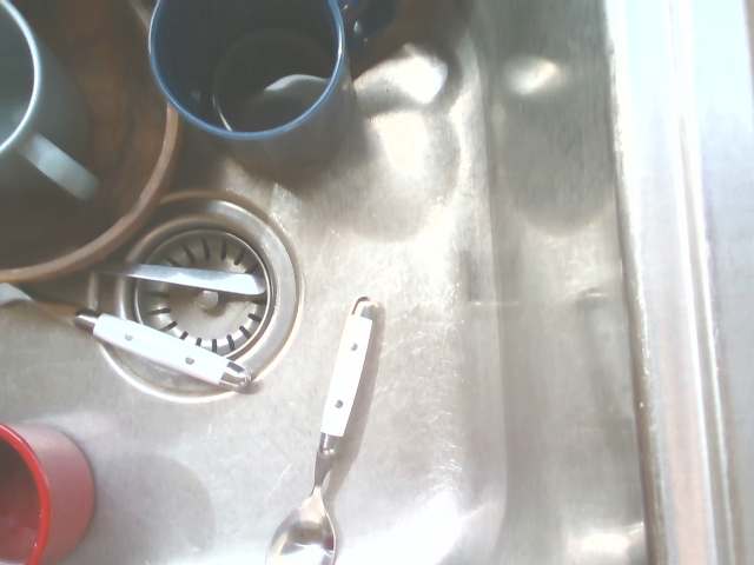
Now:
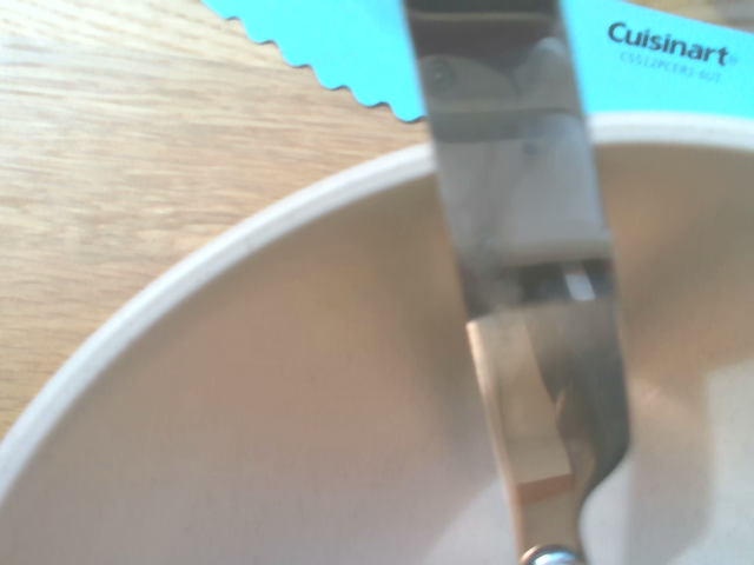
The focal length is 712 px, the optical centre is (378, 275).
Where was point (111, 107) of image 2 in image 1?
out of view
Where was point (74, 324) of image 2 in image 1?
out of view
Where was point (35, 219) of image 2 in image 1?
out of view
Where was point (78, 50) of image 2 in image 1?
out of view
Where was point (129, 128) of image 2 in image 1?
out of view
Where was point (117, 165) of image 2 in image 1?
out of view
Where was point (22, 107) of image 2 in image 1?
out of view
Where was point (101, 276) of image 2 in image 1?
out of view
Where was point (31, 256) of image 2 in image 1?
out of view
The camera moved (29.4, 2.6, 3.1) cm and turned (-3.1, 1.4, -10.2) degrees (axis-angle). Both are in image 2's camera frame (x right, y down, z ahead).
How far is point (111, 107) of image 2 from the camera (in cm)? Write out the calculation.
Same point in image 1: out of view, so can't triangulate
Depth: about 18.2 cm
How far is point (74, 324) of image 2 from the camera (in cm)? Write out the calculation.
Same point in image 1: out of view, so can't triangulate
Depth: about 18.0 cm
